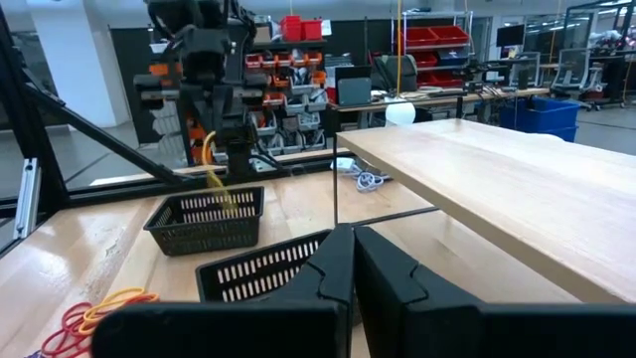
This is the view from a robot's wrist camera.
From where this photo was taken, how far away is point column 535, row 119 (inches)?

Measured from the camera, point column 535, row 119 is 105.7 in away.

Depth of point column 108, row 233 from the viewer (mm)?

The range from the camera to point column 108, row 233 is 521 mm.

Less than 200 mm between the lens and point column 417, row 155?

no

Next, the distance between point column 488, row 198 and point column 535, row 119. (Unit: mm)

The distance from point column 488, row 198 to point column 535, row 119 is 3042 mm.

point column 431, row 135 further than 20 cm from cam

yes

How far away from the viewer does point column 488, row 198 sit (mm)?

From the viewpoint of this photo, point column 488, row 198 is 216 mm away.

